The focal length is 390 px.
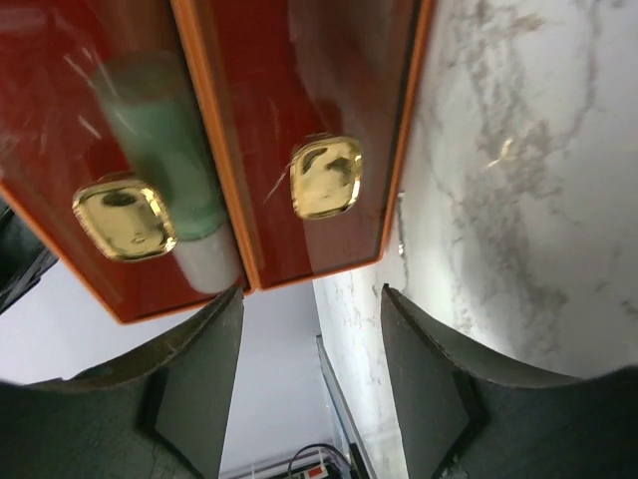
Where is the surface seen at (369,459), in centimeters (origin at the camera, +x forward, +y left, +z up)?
(45.5, -6.1, -25.7)

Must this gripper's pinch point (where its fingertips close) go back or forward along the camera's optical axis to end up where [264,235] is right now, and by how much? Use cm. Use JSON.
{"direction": "forward", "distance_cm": 3.2}

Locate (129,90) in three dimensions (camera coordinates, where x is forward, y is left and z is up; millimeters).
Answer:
(120, 58, 46)

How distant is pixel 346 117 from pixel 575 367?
0.108 metres

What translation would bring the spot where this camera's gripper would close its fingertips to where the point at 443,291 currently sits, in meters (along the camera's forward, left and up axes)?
(0.018, -0.056, -0.001)

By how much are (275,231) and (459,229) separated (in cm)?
8.1

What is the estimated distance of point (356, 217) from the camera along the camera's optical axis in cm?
18.9

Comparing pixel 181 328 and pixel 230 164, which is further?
pixel 230 164

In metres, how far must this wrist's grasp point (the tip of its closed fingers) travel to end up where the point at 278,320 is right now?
0.562

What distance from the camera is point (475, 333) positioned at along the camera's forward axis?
148 millimetres

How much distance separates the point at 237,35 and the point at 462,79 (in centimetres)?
6.9

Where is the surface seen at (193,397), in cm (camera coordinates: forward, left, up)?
(8.7, 2.8, -3.5)

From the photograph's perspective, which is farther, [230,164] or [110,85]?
[230,164]

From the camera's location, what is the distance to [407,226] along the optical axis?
0.188m

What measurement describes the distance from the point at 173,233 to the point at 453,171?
104mm

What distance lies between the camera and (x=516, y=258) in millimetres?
114

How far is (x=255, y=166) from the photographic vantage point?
15.0 cm

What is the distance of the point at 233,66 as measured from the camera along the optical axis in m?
0.120

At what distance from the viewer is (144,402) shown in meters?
0.063

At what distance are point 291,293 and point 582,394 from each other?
644 mm

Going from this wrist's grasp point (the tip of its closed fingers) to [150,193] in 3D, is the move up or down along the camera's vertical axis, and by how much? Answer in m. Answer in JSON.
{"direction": "up", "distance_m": 0.037}

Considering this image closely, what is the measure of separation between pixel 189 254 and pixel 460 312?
0.394ft

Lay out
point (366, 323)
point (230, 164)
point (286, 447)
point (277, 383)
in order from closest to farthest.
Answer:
point (230, 164)
point (366, 323)
point (277, 383)
point (286, 447)

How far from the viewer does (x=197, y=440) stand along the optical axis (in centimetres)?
9.0

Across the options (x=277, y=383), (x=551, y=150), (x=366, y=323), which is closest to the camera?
(x=551, y=150)

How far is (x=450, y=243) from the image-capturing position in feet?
0.496

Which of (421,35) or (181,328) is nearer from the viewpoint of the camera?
(181,328)
